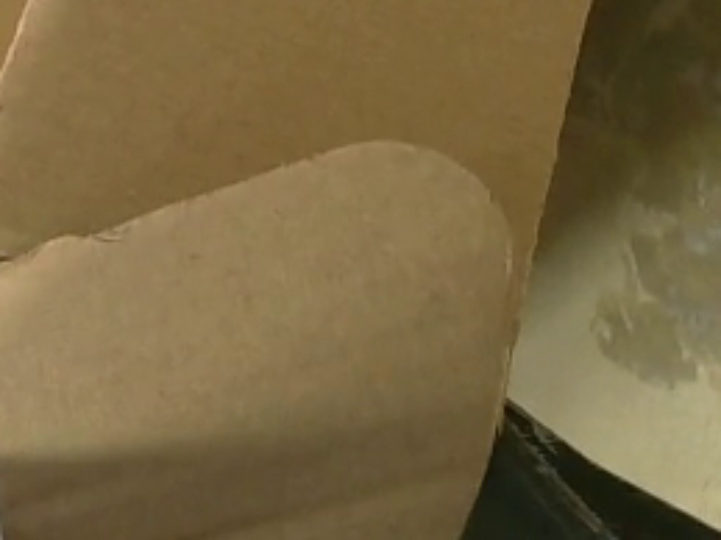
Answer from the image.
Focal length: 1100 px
Looking through the camera, pixel x=304, y=510 is about 11.2 centimetres away.
Of pixel x=257, y=321 and pixel x=594, y=240, the one sitting further away is pixel x=594, y=240.
The distance separating pixel x=54, y=482 and pixel x=496, y=4 is roughly 7.1 centimetres.
Relative to the camera, pixel x=496, y=4 sits at a depth of 12.6 centimetres.
